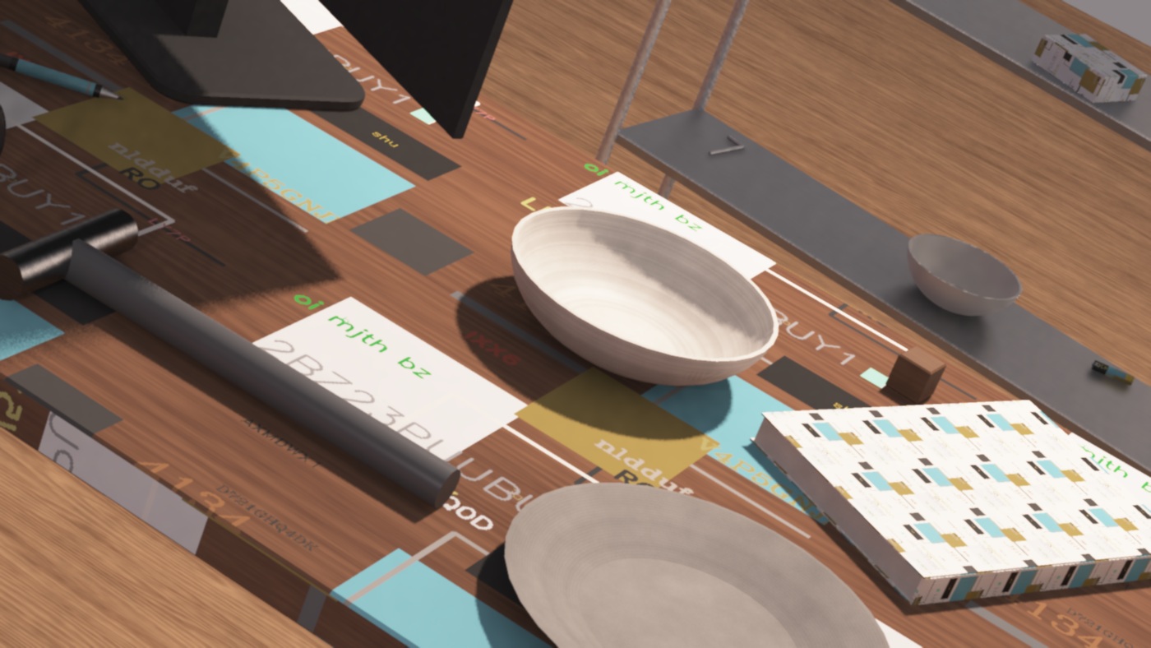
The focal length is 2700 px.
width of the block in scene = 0.03 metres.
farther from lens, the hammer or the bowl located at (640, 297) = The bowl.
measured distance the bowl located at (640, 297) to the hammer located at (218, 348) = 0.36 metres.
